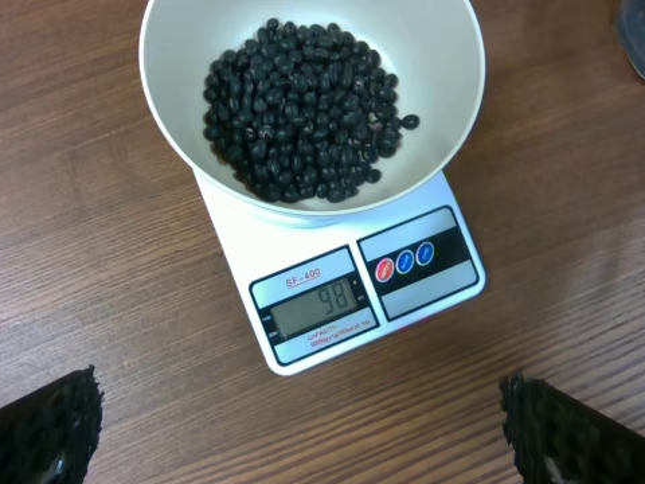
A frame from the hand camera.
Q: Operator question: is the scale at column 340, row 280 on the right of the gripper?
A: Yes.
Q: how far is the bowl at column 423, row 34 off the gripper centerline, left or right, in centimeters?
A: The lateral move that lines the hand up with the bowl at column 423, row 34 is 6.4 centimeters right.
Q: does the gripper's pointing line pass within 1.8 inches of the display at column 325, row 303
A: No.
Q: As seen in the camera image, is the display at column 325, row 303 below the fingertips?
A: No.
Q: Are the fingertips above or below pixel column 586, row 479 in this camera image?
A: The fingertips appear above pixel column 586, row 479 in the camera image.
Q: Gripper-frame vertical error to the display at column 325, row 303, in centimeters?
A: The up/down offset of the display at column 325, row 303 from the tool axis, in the gripper's own frame, is 8.1 centimeters down.
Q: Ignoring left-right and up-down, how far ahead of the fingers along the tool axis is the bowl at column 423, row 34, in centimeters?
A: The approach-axis offset between the TCP and the bowl at column 423, row 34 is 20.8 centimeters.
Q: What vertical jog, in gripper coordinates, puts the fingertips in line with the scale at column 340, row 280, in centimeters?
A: The gripper's vertical error to the scale at column 340, row 280, expressed in its own frame, is 6.9 centimeters down.
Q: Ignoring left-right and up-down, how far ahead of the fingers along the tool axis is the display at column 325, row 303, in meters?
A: The along-axis distance from the fingertips to the display at column 325, row 303 works out to 0.157 meters.
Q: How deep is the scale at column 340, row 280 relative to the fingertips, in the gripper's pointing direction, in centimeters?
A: Counting only the direction the gripper points, the scale at column 340, row 280 is ahead of the jaw tips by 16.5 centimeters.
